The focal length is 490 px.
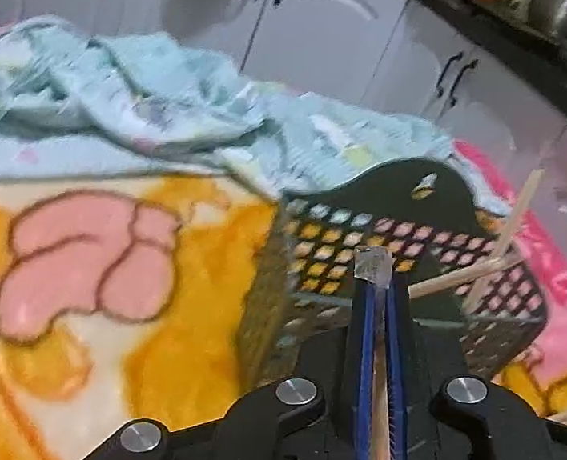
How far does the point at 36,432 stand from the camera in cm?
24.1

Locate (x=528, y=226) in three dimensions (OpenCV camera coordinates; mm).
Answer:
(344, -1, 637)

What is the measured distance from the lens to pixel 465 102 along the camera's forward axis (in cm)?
103.9

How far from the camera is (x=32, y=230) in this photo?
0.35m

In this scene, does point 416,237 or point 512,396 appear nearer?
point 512,396

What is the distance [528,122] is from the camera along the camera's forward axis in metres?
0.83

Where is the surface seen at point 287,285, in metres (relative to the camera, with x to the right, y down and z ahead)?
(0.002, 0.027, 0.243)

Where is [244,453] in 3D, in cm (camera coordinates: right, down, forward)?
(-0.7, 3.3, 6.8)

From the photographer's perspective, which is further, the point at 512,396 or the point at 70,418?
the point at 70,418

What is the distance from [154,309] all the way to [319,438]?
0.29 m

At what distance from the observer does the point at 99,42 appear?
0.53 metres

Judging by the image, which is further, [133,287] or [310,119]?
[310,119]

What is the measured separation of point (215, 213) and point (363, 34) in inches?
45.99

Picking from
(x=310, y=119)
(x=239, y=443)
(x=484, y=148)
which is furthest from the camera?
(x=484, y=148)

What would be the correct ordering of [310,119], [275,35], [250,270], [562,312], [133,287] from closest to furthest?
[133,287], [250,270], [562,312], [310,119], [275,35]

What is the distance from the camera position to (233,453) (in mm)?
68

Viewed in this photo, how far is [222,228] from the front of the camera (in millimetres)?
435

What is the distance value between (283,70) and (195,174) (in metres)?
1.09

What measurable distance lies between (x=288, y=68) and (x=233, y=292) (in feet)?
4.02

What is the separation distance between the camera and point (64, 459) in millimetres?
235

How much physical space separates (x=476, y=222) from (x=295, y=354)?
0.506ft

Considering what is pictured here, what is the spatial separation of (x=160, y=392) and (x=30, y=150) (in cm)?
26.0

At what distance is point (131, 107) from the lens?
489mm
